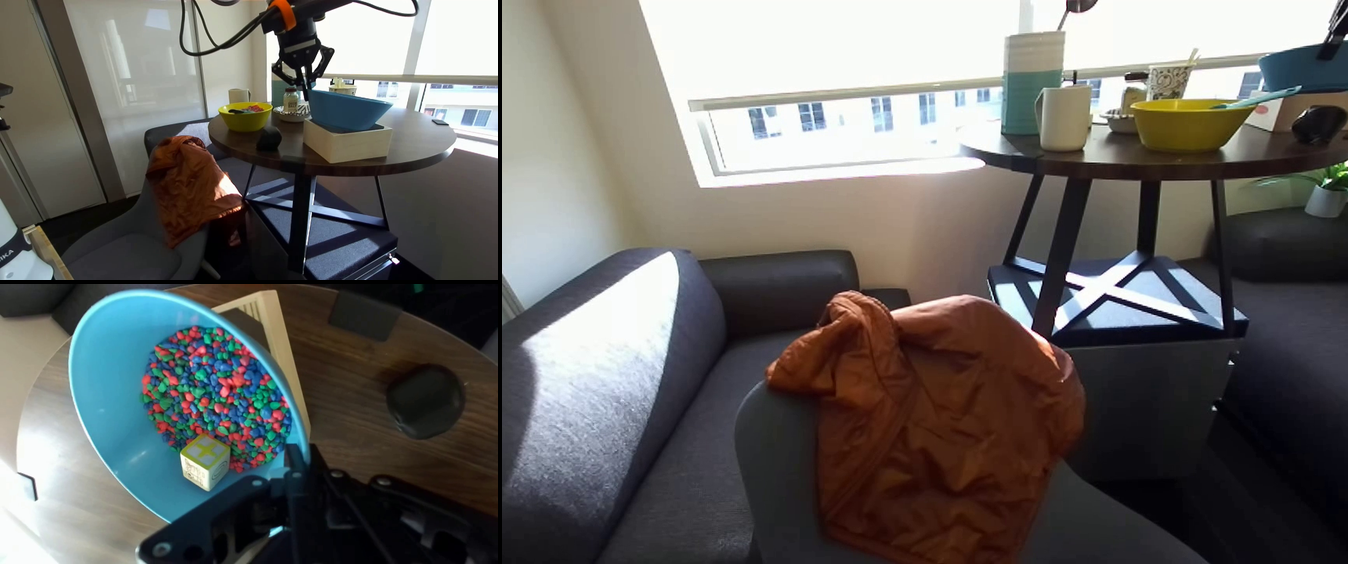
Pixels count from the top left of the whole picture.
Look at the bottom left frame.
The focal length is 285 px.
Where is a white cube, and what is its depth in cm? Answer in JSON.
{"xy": [205, 463], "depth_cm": 21.2}
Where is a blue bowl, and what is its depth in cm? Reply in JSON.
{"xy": [112, 381], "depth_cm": 21.0}
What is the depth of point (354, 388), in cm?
26.0
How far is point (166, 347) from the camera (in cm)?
21.1
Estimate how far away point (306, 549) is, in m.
0.075
